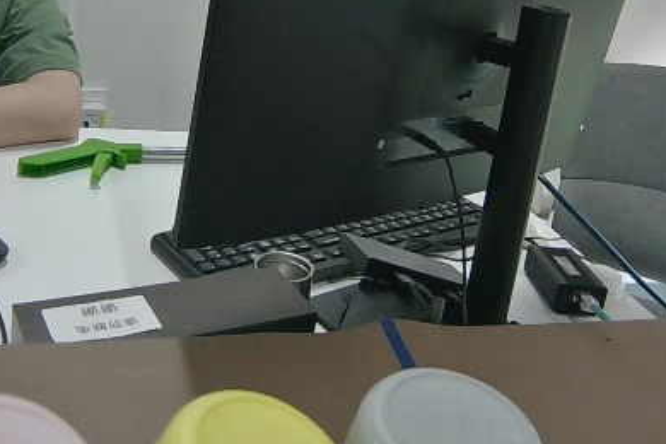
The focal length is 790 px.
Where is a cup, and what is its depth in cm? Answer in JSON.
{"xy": [434, 438], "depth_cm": 23.0}
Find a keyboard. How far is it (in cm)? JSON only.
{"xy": [427, 229], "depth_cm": 96.3}
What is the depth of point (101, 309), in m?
0.613
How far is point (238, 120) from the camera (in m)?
0.564
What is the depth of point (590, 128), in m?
1.633
